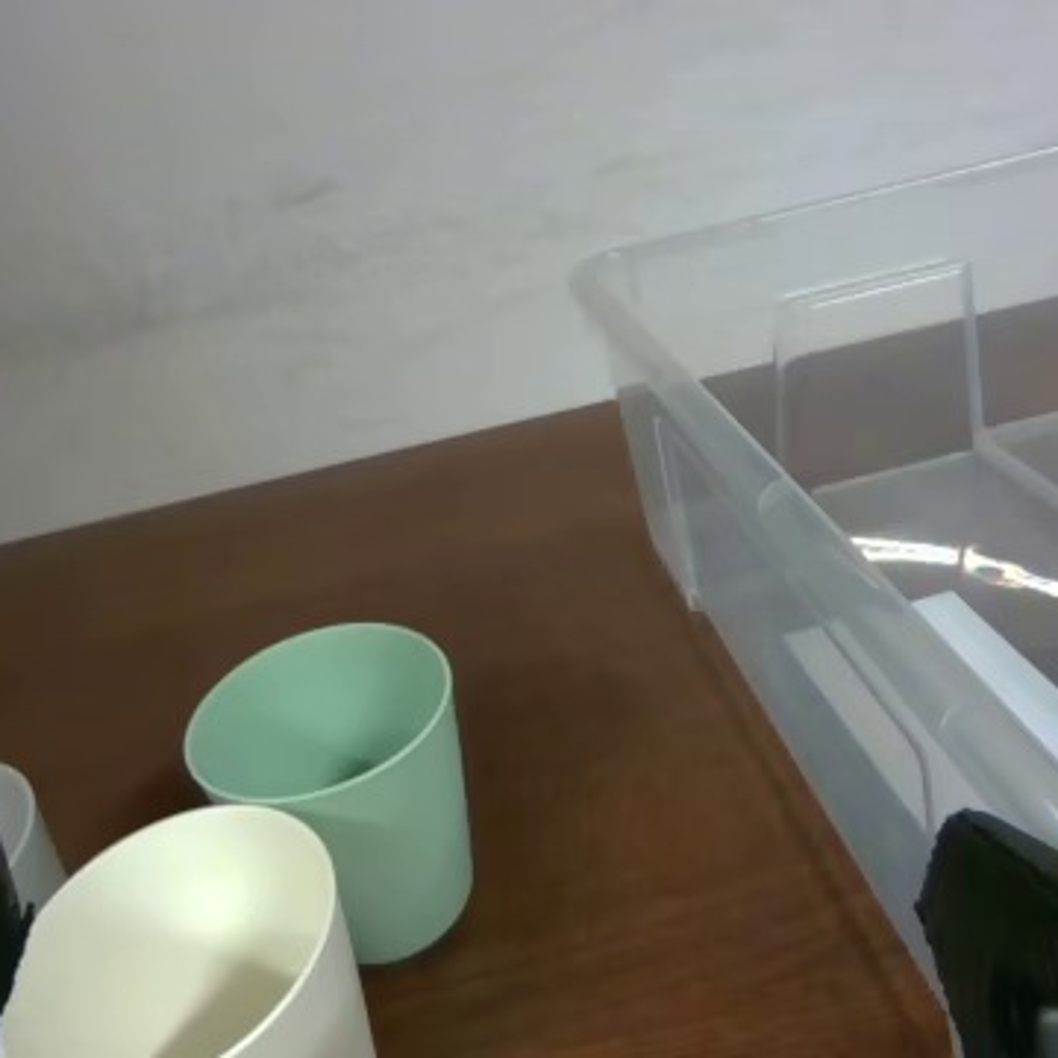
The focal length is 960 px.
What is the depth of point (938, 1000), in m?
0.25
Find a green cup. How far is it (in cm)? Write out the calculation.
Pixel: (324, 733)
Opposite edges: (259, 653), (468, 879)
Size in the image = sqrt((468 - 259)^2 + (879 - 653)^2) = 308 px
Physical size ≈ 9.6 cm
Distance = focal length * physical size / size in the image = 960 * 9.6 / 308 = 29.9 cm
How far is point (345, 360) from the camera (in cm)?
60.4
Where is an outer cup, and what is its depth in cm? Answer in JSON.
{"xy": [189, 959], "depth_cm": 25.5}
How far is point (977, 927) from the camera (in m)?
0.09
